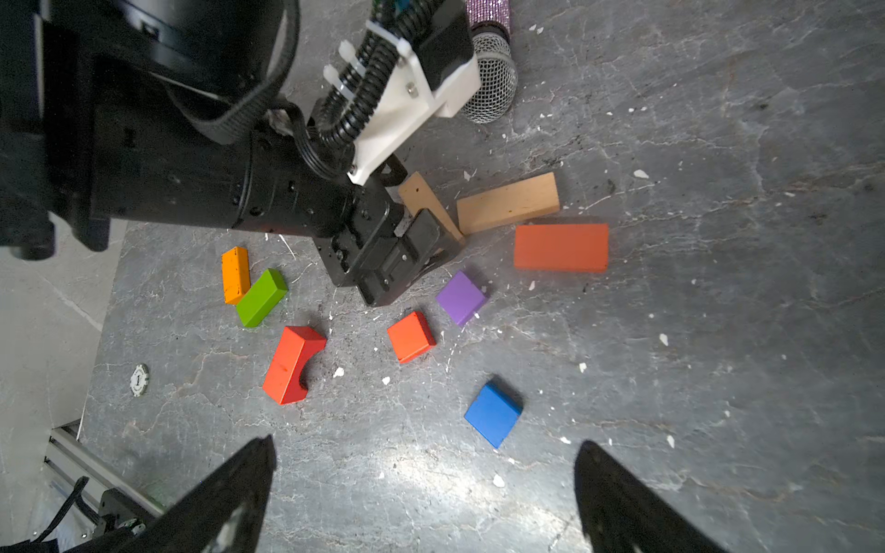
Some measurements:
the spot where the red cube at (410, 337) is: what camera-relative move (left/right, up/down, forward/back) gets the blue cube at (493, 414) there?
Left 6.0 centimeters, up 4.4 centimeters, forward 3.6 centimeters
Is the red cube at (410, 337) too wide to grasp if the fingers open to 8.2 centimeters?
No
